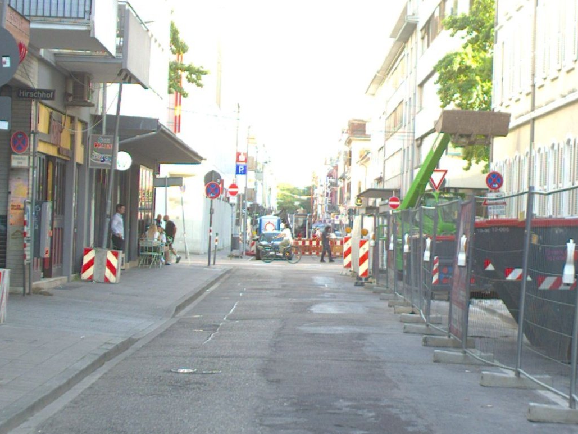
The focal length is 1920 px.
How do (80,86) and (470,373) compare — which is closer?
(470,373)

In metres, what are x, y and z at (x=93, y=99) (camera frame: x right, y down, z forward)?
(-4.04, -2.42, 39.92)

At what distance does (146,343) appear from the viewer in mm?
28124

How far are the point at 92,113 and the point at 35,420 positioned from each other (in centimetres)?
2455

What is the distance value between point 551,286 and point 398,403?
4175mm

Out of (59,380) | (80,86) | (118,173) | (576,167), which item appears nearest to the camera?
(59,380)

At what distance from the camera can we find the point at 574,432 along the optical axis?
1554 centimetres

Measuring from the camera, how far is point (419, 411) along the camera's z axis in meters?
17.4

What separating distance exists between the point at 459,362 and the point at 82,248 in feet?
60.0

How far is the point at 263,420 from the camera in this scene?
635 inches

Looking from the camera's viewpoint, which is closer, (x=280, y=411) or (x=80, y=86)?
(x=280, y=411)

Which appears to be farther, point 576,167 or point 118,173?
point 576,167

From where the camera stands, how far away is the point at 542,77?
57.5 metres

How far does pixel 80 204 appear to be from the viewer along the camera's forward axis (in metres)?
41.7

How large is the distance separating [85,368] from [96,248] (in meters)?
23.6

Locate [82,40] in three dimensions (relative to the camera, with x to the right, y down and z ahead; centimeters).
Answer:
(-336, -285, 3134)

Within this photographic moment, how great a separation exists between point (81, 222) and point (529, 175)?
72.2 feet

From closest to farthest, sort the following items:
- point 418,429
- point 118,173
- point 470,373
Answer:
point 418,429 → point 470,373 → point 118,173

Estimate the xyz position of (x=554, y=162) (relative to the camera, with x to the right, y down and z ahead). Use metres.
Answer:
(7.54, -1.53, 54.59)

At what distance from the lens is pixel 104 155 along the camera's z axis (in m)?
44.6

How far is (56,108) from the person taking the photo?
115 feet

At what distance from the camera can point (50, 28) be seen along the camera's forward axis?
31351 millimetres

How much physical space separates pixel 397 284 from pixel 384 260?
10.8ft
